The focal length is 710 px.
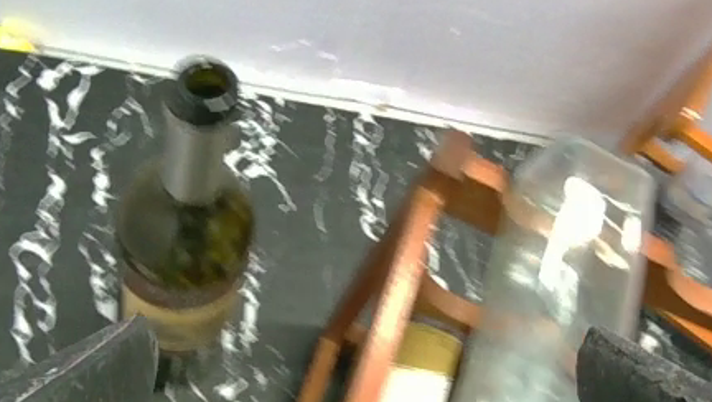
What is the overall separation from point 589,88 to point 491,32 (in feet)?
0.433

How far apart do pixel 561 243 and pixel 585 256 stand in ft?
0.039

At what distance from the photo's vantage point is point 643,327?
652 millimetres

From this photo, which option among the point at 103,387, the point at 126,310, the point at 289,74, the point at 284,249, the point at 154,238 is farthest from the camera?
the point at 289,74

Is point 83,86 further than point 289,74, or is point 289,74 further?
point 289,74

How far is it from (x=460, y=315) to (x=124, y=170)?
0.309 meters

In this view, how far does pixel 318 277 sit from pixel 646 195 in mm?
320

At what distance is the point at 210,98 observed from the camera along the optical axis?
28.9 cm

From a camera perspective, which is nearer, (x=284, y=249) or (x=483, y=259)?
(x=284, y=249)

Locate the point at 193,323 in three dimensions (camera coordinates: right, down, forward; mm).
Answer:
(-93, 71, 406)

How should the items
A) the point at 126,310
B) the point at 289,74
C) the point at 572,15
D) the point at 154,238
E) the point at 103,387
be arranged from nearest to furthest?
the point at 103,387
the point at 154,238
the point at 126,310
the point at 572,15
the point at 289,74

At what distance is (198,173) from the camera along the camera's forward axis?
0.323m

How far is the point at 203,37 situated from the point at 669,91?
1.463 feet

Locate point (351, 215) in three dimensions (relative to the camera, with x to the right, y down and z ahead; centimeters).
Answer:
(-0.3, 1.3, 63.2)

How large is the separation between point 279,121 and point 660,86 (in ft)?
1.253

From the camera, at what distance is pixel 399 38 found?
0.664 metres

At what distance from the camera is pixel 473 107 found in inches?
28.91

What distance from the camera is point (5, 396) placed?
0.097 meters

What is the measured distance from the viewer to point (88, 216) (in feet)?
1.843

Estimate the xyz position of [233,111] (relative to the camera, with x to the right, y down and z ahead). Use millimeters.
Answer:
(-50, -37, 298)

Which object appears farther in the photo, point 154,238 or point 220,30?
point 220,30

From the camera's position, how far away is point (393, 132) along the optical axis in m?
0.696

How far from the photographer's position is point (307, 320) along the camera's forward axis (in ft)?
1.857
